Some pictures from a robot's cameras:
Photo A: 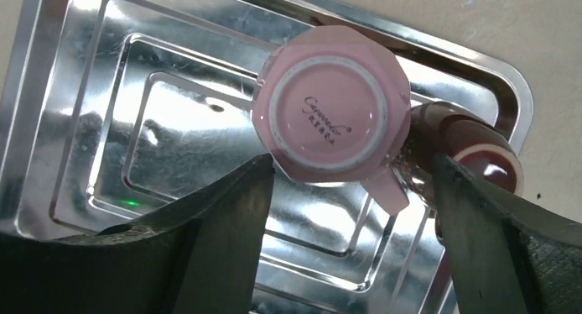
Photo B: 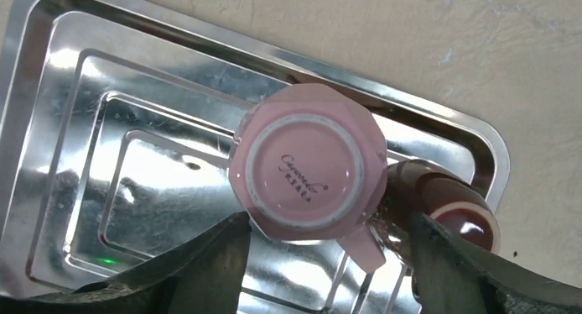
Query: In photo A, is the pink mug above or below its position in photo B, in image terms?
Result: above
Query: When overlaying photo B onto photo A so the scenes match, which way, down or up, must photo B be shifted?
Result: up
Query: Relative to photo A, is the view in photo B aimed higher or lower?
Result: higher
